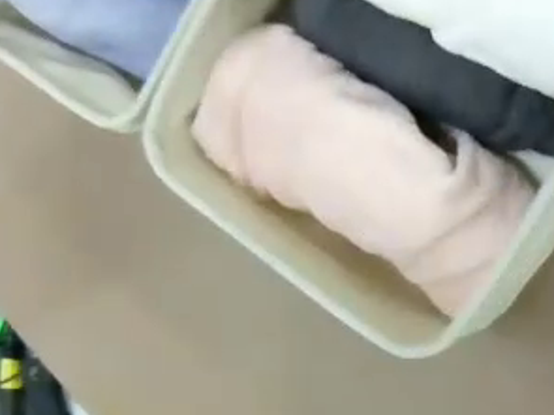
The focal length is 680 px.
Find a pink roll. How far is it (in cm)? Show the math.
Location: (290, 124)
Opposite edges: (321, 220), (397, 101)
Size in pixels = √((397 − 321)² + (220 − 101)²) = 141 px
True size ≈ 8.3 cm
Depth = focal length × true size ÷ size in pixels = 680 × 8.3 ÷ 141 = 40.0 cm
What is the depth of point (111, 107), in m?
0.405
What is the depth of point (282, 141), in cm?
40.0
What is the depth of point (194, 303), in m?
0.537
